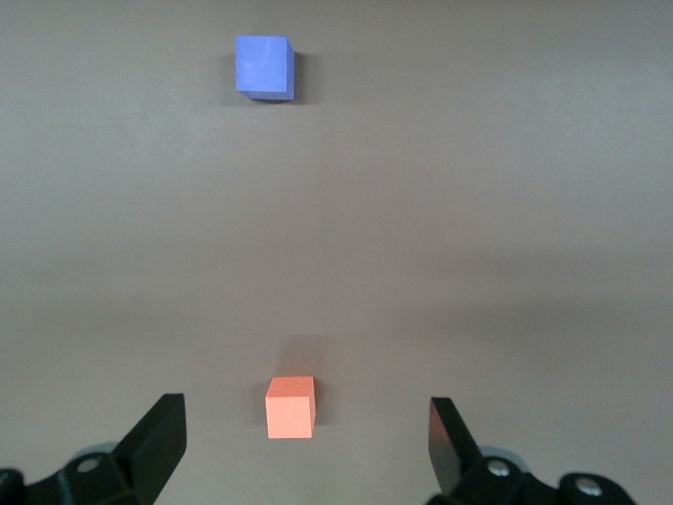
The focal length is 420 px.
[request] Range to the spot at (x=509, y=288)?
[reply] 0.587 m
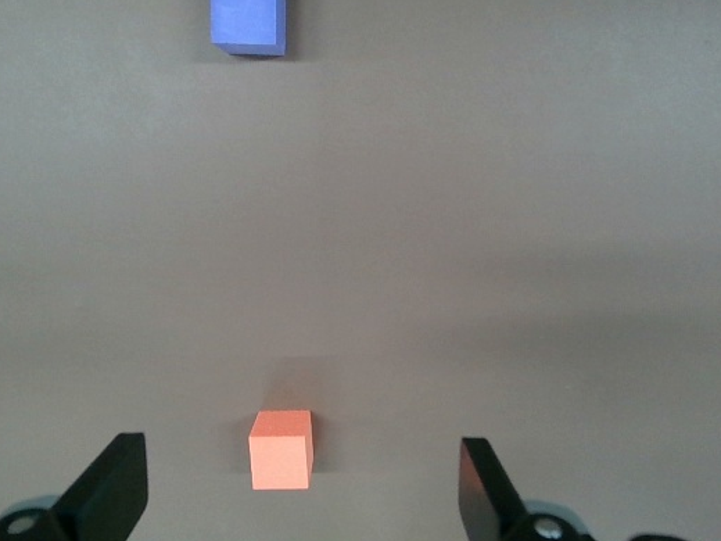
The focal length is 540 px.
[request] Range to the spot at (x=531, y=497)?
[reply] 0.657 m
